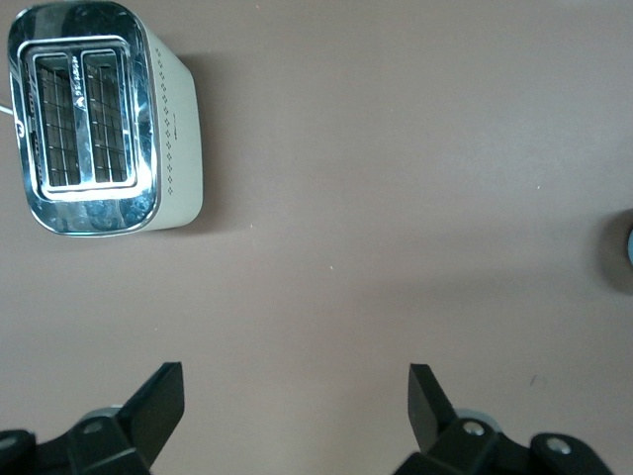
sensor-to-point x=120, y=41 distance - 40.5 centimetres
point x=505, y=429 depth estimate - 61.7 centimetres
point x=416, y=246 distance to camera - 59.4 centimetres
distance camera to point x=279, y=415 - 61.9 centimetres
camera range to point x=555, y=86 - 57.2 centimetres
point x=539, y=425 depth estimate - 61.6 centimetres
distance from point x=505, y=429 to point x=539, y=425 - 5.5 centimetres
